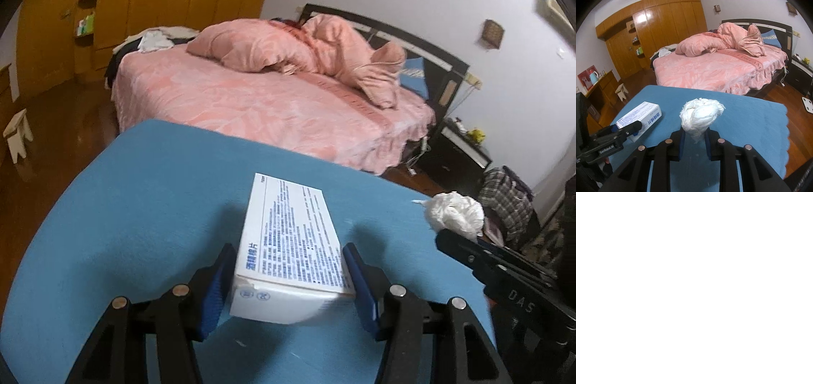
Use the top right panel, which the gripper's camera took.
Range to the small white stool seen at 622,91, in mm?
1402 millimetres
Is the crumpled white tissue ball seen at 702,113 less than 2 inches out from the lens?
no
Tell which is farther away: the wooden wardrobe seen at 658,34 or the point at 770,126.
the wooden wardrobe seen at 658,34
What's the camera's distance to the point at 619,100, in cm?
153.4 centimetres
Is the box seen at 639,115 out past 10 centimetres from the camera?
yes
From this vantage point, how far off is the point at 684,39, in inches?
98.0 inches
